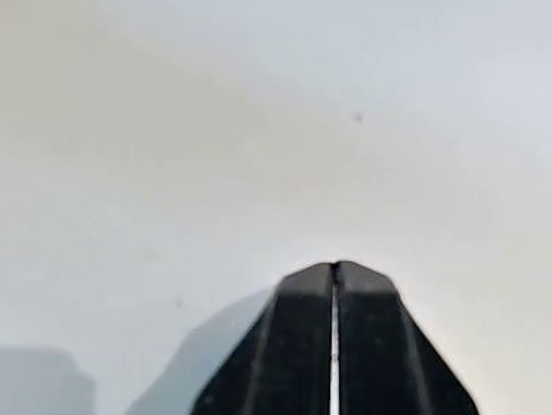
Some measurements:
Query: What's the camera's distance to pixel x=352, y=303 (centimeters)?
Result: It's about 7.6 centimeters away.
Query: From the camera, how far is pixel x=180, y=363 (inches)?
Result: Looks like 3.8 inches.
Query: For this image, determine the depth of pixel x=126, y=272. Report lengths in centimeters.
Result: Approximately 10.5 centimeters.
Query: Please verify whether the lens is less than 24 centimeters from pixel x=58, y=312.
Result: Yes.
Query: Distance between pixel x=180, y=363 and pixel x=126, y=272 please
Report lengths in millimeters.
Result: Just about 25 millimeters.
